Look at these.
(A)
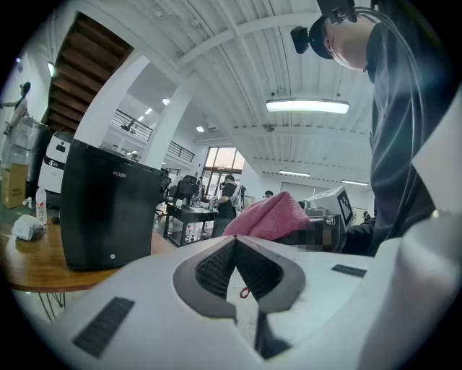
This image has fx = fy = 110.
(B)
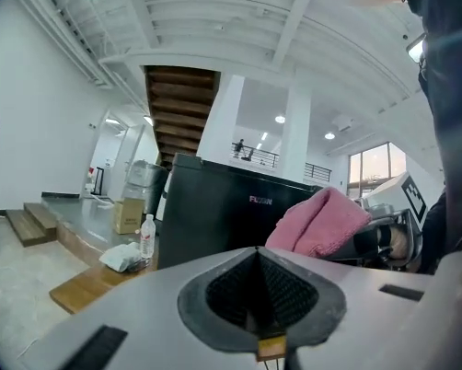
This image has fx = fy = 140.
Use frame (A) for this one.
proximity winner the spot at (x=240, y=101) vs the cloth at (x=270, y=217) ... The cloth at (x=270, y=217)
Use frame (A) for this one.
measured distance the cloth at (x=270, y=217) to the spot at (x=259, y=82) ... 198.8cm
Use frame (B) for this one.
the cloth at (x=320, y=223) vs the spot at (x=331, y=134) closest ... The cloth at (x=320, y=223)
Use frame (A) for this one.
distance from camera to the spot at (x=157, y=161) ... 116.3cm
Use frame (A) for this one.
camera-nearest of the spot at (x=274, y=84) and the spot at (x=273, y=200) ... The spot at (x=273, y=200)
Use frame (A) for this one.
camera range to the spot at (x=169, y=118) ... 117.9cm
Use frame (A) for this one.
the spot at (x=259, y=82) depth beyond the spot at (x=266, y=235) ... 118.6cm
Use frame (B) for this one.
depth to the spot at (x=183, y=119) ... 243.0cm
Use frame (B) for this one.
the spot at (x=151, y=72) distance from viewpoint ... 175.5cm
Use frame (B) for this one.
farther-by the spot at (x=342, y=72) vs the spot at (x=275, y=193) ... 78.1cm
